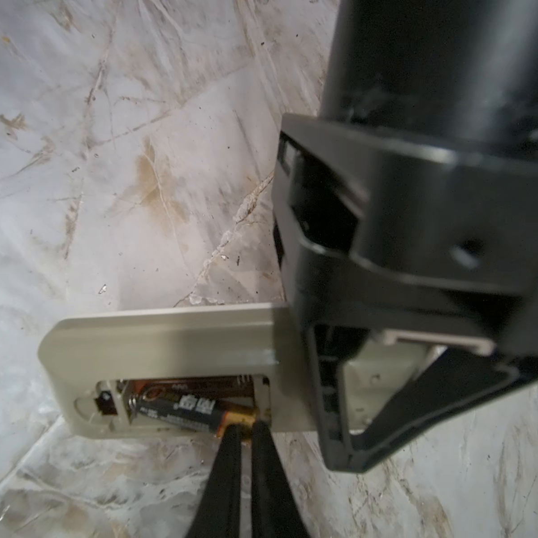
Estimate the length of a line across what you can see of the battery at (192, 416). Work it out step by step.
Real size ≈ 1.1 cm
Endpoints: (189, 428), (198, 396)
Size in pixels = √((198 - 189)² + (428 - 396)²) = 33 px
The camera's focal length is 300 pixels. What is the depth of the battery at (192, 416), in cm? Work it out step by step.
Depth = focal length · real size / size in pixels = 300 · 1.1 / 33 = 10.0 cm
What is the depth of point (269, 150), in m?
0.256
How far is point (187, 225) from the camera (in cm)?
20.8
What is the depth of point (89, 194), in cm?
18.1
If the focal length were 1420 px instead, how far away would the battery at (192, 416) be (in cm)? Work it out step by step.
Depth = focal length · real size / size in pixels = 1420 · 1.1 / 33 = 47.3 cm
